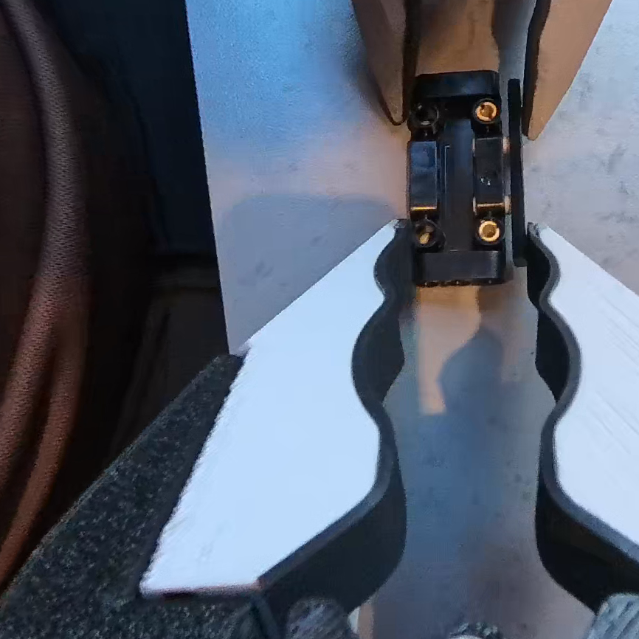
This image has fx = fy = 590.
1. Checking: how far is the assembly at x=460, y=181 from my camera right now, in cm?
14.7 cm
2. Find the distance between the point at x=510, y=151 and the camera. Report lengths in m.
0.145 m
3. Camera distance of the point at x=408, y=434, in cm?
14.5 cm
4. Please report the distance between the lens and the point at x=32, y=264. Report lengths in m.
0.195 m
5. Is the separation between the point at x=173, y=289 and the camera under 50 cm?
Yep
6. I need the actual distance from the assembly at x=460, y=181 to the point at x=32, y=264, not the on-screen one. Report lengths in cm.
12.5 cm
